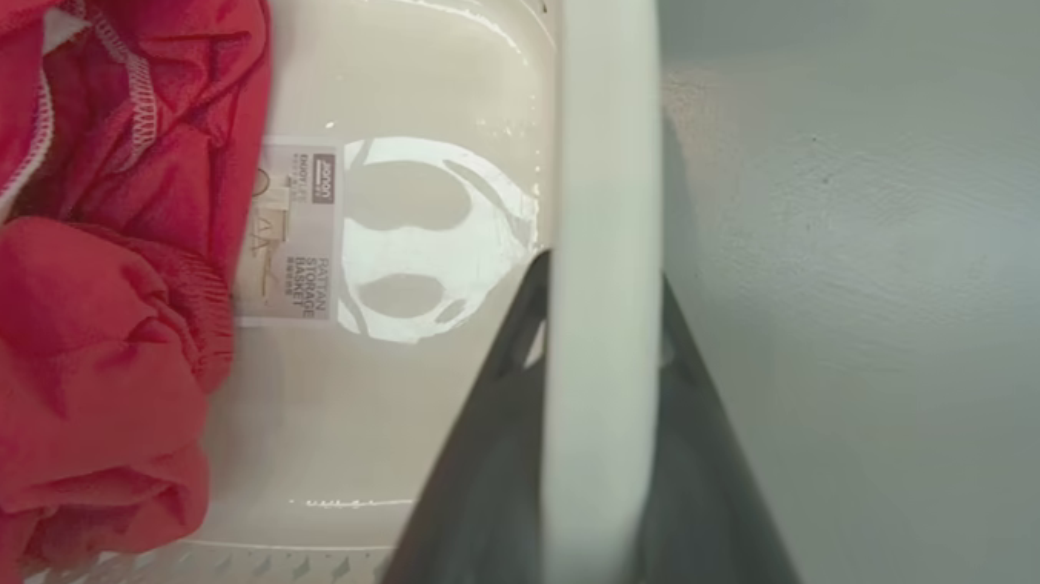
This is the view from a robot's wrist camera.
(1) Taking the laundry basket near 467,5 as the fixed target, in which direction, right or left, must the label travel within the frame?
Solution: right
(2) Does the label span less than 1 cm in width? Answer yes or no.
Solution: no
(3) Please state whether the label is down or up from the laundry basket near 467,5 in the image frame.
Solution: down
